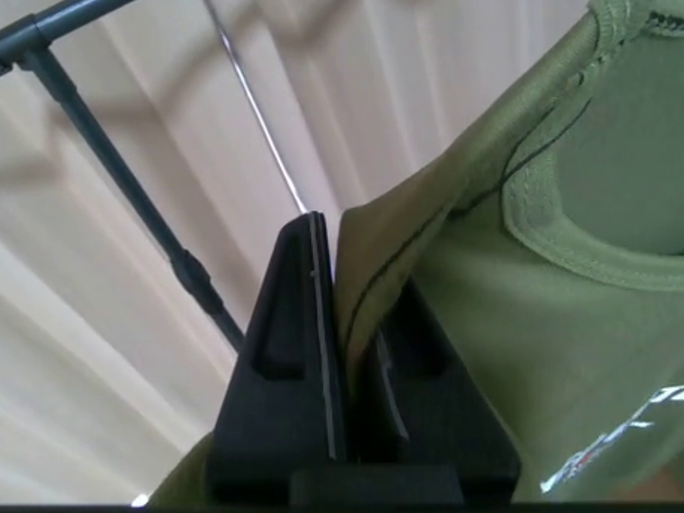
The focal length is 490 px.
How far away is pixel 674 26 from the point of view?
138 mm

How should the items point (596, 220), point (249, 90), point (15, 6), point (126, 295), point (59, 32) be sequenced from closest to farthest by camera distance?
1. point (596, 220)
2. point (59, 32)
3. point (15, 6)
4. point (249, 90)
5. point (126, 295)

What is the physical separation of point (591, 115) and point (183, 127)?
602 millimetres

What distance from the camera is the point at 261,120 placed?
636 millimetres

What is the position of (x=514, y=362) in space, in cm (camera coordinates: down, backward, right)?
(3.8, -18.3, 6.1)

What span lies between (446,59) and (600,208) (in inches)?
24.49

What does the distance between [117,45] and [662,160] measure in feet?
1.942

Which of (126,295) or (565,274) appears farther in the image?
(126,295)

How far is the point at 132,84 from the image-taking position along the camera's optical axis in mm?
600

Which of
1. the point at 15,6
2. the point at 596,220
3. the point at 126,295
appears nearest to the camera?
the point at 596,220

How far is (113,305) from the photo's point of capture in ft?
2.564

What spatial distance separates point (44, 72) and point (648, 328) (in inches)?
17.48

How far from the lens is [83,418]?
37.28 inches

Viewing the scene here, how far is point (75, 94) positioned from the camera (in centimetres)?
40.6

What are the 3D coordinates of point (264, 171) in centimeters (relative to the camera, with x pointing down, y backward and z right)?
(-12.3, -69.7, -11.3)

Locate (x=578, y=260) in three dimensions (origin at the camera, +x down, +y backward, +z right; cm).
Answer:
(0.1, -16.6, 7.5)

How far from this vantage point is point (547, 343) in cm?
18.3

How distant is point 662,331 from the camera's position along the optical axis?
0.675 feet

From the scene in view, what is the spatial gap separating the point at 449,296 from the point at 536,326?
40 mm

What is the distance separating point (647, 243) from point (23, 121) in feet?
2.224

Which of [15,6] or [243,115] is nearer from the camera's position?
[15,6]

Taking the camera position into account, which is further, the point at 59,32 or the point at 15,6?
the point at 15,6

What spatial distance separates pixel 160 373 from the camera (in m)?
0.915
